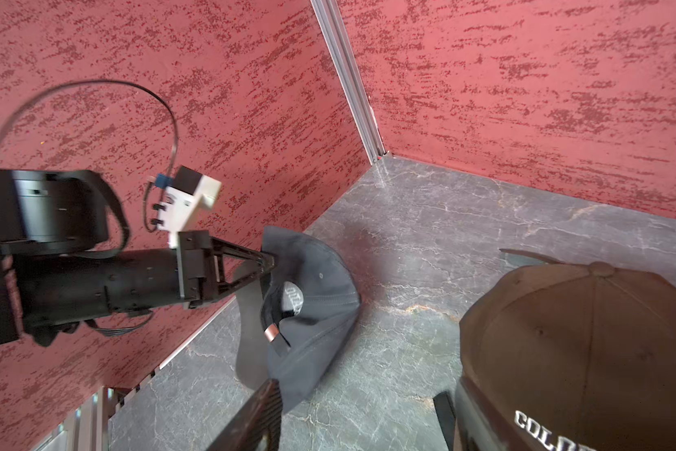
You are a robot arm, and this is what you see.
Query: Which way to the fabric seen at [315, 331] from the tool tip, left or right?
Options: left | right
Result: left
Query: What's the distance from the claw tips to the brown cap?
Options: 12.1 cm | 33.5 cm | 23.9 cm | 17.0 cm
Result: 17.0 cm
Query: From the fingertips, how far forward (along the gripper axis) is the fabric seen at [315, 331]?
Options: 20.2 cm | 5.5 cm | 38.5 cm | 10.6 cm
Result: 20.2 cm
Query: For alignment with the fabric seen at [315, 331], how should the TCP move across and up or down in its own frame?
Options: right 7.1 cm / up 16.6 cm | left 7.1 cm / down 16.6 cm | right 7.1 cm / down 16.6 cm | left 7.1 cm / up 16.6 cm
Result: left 7.1 cm / down 16.6 cm
